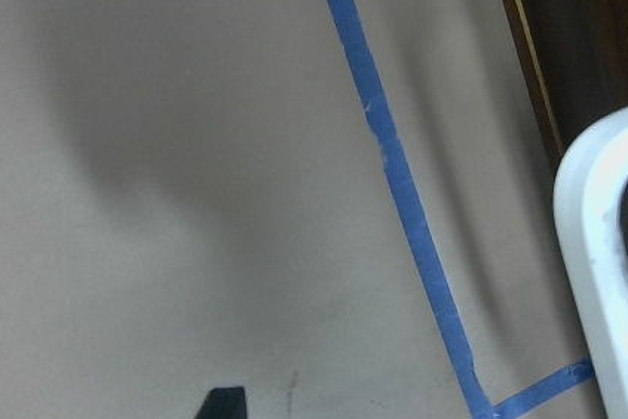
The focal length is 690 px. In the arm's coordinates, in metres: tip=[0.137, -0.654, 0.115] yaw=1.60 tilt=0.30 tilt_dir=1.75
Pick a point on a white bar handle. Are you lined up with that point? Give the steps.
White bar handle: pixel (602, 159)
Where the gripper would land: (348, 278)
Error right in the image ≈ 0.033 m
Error up in the image ≈ 0.055 m
Image right, in the arm's axes = (cos(yaw), sin(yaw)) = (cos(1.60), sin(1.60)) = (-0.029, 1.000)
Image up, in the arm's axes = (-sin(yaw), cos(yaw)) = (-1.000, -0.029)
Move = error right × image right + error up × image up = 0.033 × (-0.029, 1.000) + 0.055 × (-1.000, -0.029) = (-0.056, 0.031) m
Goal = tip + move = (0.137, -0.654) + (-0.056, 0.031) = (0.081, -0.623) m
Distance to move = √((-0.056)² + 0.031²) = 0.064 m
Lined up (within 0.02 m)? 0.064 ≥ 0.02, so no
